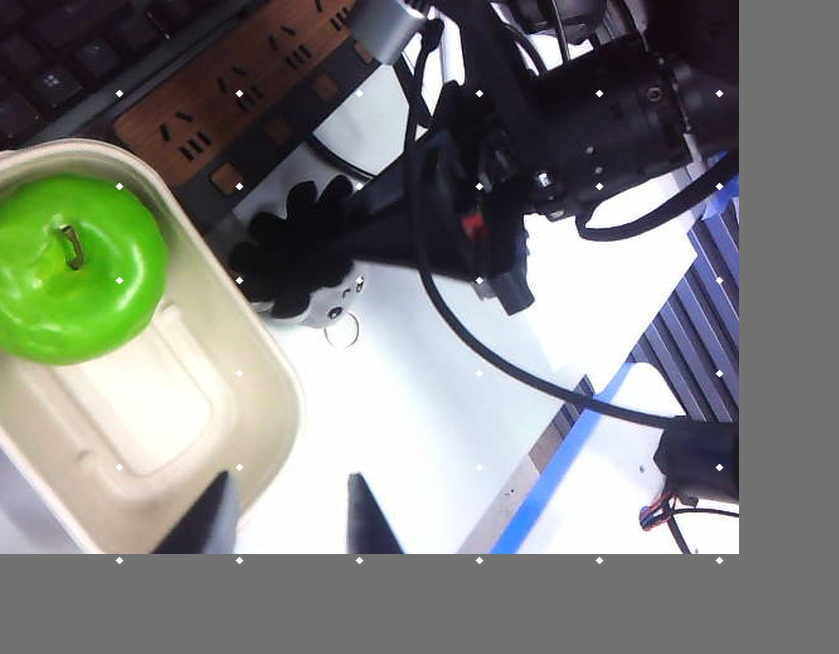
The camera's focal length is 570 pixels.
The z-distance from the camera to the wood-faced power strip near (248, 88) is thirty-one centimetres.
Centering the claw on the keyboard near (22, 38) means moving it thirteen centimetres left and four centimetres up.
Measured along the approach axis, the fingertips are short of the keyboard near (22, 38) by twenty centimetres.
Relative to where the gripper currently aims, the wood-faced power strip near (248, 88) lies five centimetres left and one centimetre up.
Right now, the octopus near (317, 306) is twenty centimetres from the gripper tips.
